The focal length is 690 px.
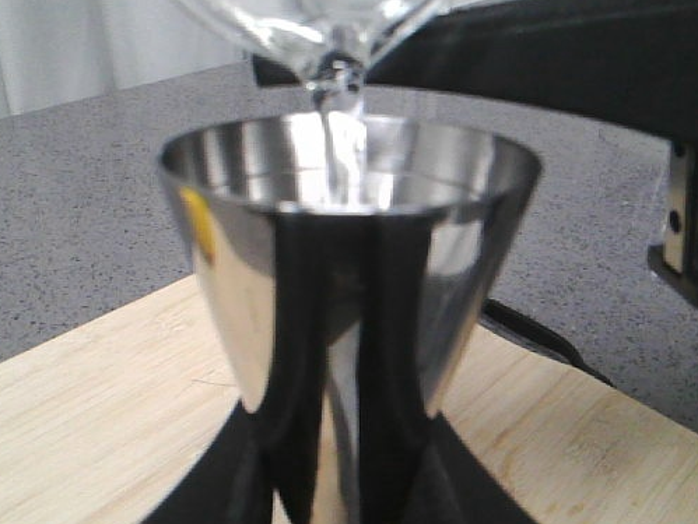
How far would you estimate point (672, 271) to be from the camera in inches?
5.25

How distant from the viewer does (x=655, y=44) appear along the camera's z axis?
94 mm

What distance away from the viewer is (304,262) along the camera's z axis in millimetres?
68

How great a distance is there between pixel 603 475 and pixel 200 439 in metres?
0.154

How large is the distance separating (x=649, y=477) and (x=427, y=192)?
21.5 cm

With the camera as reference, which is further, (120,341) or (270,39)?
(120,341)

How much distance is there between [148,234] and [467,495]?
37.5 centimetres

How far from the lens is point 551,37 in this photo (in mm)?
96

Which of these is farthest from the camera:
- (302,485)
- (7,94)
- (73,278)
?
(7,94)

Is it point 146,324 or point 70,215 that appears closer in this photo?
point 146,324

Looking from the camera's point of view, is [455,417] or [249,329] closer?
[249,329]

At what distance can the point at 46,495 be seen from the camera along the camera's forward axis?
249 mm

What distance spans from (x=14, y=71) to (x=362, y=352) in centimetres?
58.2

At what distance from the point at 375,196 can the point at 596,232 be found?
1.243 feet

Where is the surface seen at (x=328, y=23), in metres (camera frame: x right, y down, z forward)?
(-0.003, -0.032, 0.091)

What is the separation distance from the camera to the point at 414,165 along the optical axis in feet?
0.331

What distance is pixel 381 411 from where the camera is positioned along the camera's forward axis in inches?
3.19

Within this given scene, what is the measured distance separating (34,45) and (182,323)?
357 mm

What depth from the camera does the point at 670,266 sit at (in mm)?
134

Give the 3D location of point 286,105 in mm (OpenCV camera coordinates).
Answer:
(-57, -141, 618)

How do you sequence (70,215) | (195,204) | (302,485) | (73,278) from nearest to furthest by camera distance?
(195,204)
(302,485)
(73,278)
(70,215)

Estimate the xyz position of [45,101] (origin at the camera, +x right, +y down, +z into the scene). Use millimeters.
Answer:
(-260, -138, 588)

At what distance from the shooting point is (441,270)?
2.80 inches
